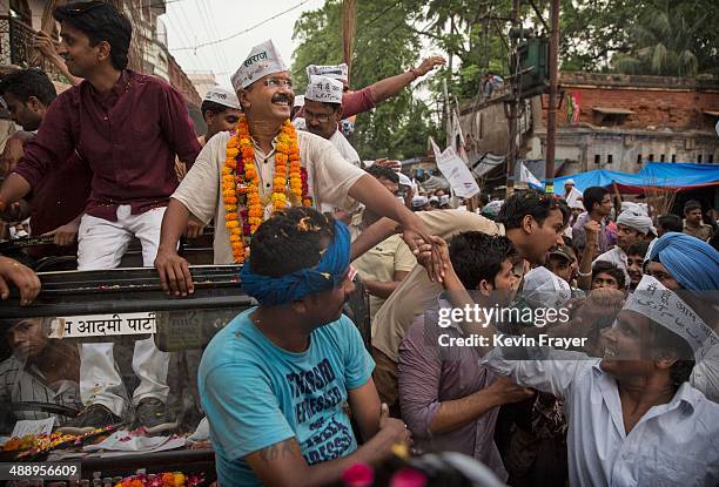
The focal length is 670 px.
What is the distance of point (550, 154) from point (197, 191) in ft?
45.9

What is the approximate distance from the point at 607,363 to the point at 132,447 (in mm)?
1787

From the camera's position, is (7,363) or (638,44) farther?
(638,44)

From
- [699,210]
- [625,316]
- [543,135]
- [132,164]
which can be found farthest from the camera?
[543,135]

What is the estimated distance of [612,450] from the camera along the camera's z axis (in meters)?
2.25

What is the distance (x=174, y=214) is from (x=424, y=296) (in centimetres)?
118

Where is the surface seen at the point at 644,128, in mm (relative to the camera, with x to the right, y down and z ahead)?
(9755, -3942, 23078)

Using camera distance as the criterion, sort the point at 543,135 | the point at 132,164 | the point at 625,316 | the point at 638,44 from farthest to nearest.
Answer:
the point at 638,44
the point at 543,135
the point at 132,164
the point at 625,316

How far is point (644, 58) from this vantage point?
30.8 m

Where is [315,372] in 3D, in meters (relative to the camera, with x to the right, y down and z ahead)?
(-0.14, 0.41, 2.13)

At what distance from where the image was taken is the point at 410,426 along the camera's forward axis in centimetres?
270

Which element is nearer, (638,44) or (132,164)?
(132,164)

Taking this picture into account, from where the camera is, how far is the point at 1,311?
8.15 ft

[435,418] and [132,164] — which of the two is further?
[132,164]

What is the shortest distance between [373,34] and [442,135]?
28.3ft

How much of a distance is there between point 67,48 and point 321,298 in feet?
7.13

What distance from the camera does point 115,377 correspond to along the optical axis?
2.71 meters

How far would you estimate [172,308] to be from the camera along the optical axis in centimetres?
259

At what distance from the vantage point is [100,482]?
2.44m

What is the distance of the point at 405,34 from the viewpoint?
28.4 metres

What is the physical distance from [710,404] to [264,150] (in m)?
2.21

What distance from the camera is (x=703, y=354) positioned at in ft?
7.71

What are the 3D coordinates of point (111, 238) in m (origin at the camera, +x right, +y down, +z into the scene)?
(-1.27, -0.02, 3.44)
